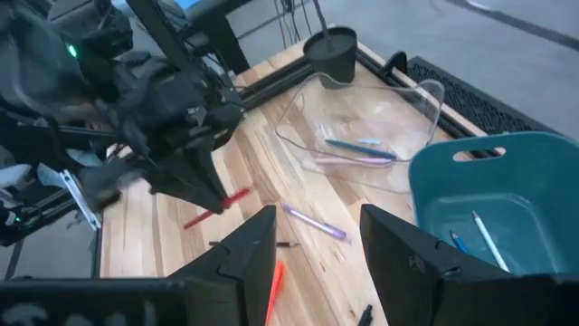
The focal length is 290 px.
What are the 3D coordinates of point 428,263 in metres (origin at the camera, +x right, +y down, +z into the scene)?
(0.030, 0.021, 0.063)

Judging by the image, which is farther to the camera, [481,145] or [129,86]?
[481,145]

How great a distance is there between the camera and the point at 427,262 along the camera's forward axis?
0.208ft

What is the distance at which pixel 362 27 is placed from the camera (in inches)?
94.59

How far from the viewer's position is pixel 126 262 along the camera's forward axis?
1.944ft

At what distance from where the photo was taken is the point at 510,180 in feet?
1.328

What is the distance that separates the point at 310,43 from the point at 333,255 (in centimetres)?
48.0

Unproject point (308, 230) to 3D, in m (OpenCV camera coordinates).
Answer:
(0.033, 0.112, 0.504)

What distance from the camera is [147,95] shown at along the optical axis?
0.275 meters

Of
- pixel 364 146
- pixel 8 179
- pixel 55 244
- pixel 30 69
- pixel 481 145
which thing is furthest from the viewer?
pixel 55 244

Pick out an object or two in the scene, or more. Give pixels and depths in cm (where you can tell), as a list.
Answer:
- purple pen (322, 226): 49.3 cm
- clear container (362, 127)
- teal bin (507, 199): 42.1 cm

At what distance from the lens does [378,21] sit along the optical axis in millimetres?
2389

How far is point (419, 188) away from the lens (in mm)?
416

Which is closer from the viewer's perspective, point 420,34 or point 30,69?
point 30,69

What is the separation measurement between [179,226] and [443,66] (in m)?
1.875

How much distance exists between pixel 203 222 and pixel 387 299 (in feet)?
1.804

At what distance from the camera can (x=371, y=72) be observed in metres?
0.690

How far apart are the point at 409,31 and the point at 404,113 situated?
1.938 metres
